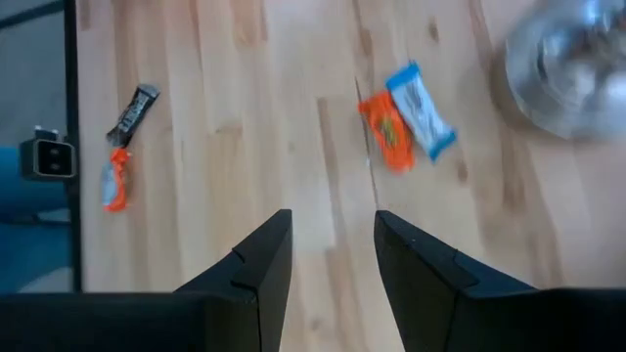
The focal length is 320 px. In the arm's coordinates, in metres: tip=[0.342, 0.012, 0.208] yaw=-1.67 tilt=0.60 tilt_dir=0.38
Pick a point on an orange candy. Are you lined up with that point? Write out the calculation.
Orange candy: pixel (389, 128)
Spot straight below the gripper: (387, 228)
Error right in the picture ≈ 0.006 m
Error up in the picture ≈ 0.092 m
Picture right, in the arm's axes = (cos(yaw), sin(yaw)) = (cos(-1.67), sin(-1.67)) = (-0.099, -0.995)
Picture up, in the arm's axes = (-sin(yaw), cos(yaw)) = (0.995, -0.099)
Move = error right * picture right + error up * picture up = 0.006 * (-0.099, -0.995) + 0.092 * (0.995, -0.099) = (0.091, -0.015) m
New position = tip + move = (0.342, 0.012) + (0.091, -0.015) = (0.433, -0.003) m
Distance to move = sqrt(0.091^2 + (-0.015)^2) = 0.092 m
Lined up (within 0.02 m)? 0.092 >= 0.02, so no
